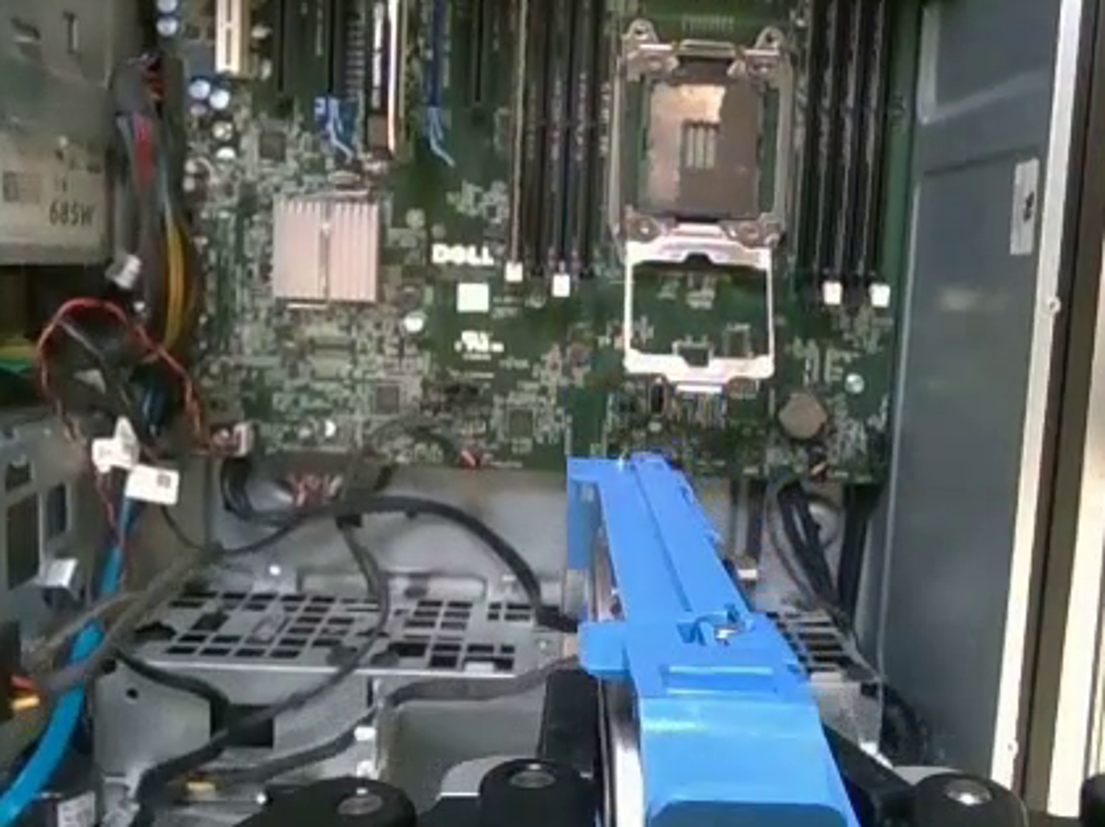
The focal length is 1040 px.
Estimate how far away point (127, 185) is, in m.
0.440
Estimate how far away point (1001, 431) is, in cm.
34.4
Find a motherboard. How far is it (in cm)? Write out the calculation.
Position in the image: (539, 38)
Edge pixels: (183, 109), (910, 117)
Size in the image = √((910 − 183)² + (117 − 109)²) = 727 px
Real size ≈ 31.2 cm
Distance = focal length × real size ÷ size in the image = 1040 × 31.2 ÷ 727 = 44.6 cm
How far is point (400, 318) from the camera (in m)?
0.461
